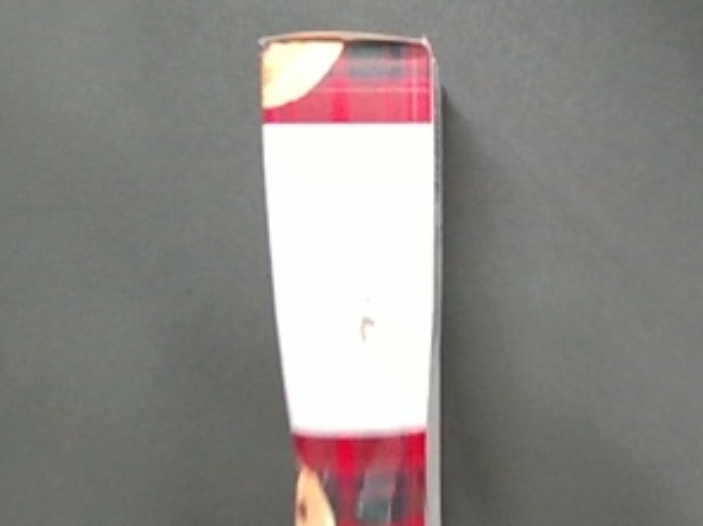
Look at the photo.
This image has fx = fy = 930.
If you stretched a string from the box at 356,284 straight to the spot at pixel 530,120, how long would it be, in cm? Format: JSON
=> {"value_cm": 10.4}
Estimate the true distance between the spot at pixel 611,182 and the spot at pixel 635,246. Report lengths in cm. Format: JSON
=> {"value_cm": 2.2}
Where along the depth axis is the box at 356,284, counting from the camera, in cm? Format: JSON
=> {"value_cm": 22.4}
What distance separates the spot at pixel 635,246 from the camera, in cm? Format: JSON
=> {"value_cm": 29.3}
In terms of distance from the camera, does the spot at pixel 392,246 exceed the spot at pixel 611,182? Format: JSON
=> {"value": false}
From the camera's point of view, how much farther is the spot at pixel 530,120 than the spot at pixel 372,110, in cm? Format: JSON
=> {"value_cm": 7.1}
